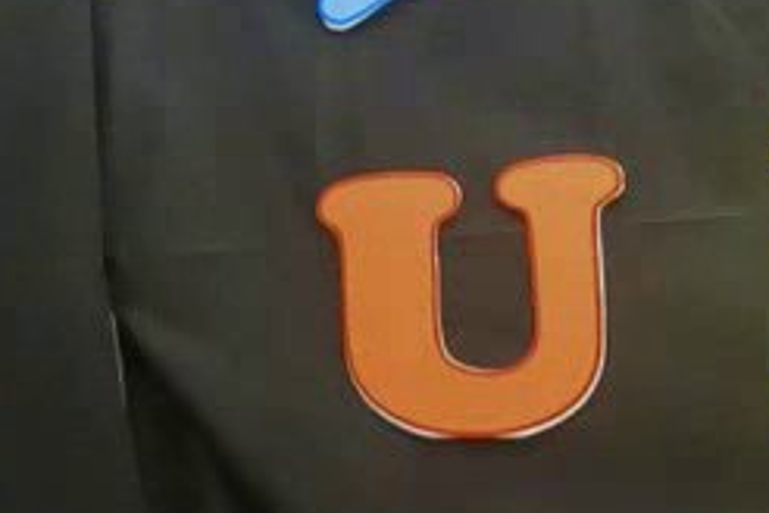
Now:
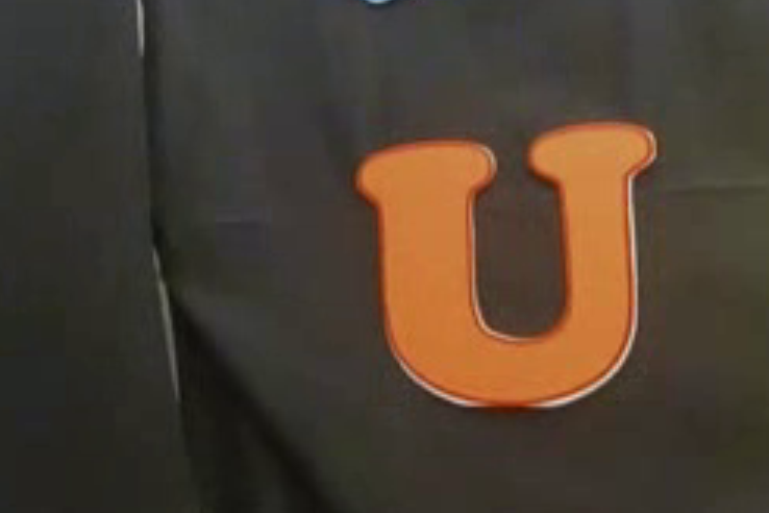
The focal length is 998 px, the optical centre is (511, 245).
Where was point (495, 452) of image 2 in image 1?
[461, 482]
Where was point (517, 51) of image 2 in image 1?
[482, 81]
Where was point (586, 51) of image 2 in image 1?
[553, 82]
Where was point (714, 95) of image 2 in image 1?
[681, 127]
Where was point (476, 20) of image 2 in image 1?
[441, 49]
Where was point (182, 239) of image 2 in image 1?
[134, 266]
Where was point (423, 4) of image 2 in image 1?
[386, 32]
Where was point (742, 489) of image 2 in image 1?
out of view
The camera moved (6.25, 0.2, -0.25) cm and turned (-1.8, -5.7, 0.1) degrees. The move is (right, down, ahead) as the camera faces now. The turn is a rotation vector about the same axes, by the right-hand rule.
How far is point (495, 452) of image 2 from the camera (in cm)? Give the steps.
Same point in image 1: (461, 482)
Lens distortion: too large to triangulate
Depth by eye ≈ 94.2 cm
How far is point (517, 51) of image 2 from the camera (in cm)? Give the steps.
Same point in image 1: (482, 81)
Lens distortion: too large to triangulate
Depth by eye ≈ 94.5 cm
